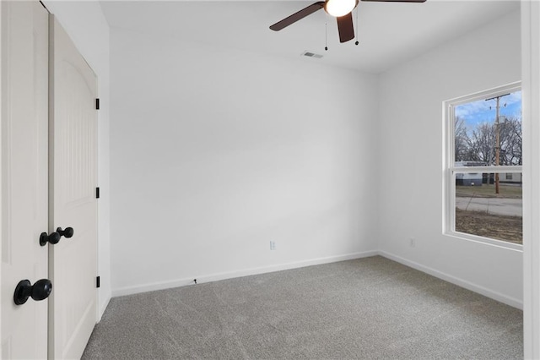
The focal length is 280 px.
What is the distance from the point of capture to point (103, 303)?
255 centimetres

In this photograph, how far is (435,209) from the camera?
346 centimetres

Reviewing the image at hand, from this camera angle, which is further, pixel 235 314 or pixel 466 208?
pixel 466 208

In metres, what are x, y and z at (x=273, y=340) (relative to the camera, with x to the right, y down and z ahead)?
(0.03, 1.23, 2.15)

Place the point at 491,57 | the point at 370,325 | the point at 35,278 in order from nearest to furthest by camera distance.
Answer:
the point at 35,278 < the point at 370,325 < the point at 491,57

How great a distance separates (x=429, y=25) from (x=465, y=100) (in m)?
0.96

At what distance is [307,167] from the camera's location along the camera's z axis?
3.86m

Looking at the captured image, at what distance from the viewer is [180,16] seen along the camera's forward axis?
8.90 feet

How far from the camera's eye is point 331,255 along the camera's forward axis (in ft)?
13.1

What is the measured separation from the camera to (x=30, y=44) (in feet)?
3.02

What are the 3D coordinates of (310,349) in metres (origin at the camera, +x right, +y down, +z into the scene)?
(0.30, 1.24, 2.04)

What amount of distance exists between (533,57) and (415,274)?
11.6 ft

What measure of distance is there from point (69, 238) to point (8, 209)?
1066 millimetres

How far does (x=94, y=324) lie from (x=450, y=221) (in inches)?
152

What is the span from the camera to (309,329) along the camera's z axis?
2.30m

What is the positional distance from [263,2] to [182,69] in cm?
119

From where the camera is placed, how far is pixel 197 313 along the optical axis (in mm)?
2543

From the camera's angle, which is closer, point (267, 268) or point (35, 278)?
point (35, 278)

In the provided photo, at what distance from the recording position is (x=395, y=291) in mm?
3012

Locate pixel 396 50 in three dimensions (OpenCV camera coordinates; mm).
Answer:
(1574, -1616, 3475)

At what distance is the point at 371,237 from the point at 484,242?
151 cm

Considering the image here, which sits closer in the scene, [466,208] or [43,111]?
[43,111]

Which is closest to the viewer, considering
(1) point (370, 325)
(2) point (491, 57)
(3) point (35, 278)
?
(3) point (35, 278)
